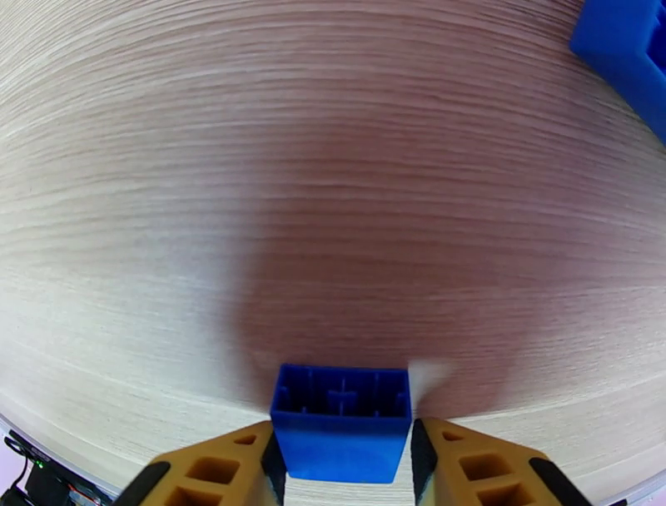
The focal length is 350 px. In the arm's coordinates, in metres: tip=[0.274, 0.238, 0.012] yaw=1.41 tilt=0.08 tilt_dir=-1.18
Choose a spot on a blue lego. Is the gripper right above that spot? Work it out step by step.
Blue lego: pixel (340, 419)
Spot straight below the gripper: (351, 436)
Offset right in the image ~ -0.002 m
Offset up in the image ~ 0.023 m
Image right, in the arm's axes = (cos(yaw), sin(yaw)) = (cos(1.41), sin(1.41)) = (0.160, 0.987)
Image up, in the arm's axes = (-sin(yaw), cos(yaw)) = (-0.987, 0.160)
Move = offset right * image right + offset up * image up = -0.002 * (0.160, 0.987) + 0.023 * (-0.987, 0.160) = (-0.023, 0.002) m
Target = tip + move = (0.274, 0.238) + (-0.023, 0.002) = (0.251, 0.240) m
Distance to move = sqrt((-0.023)**2 + 0.002**2) = 0.023 m
Lined up (within 0.02 m)? 0.023 >= 0.02, so no
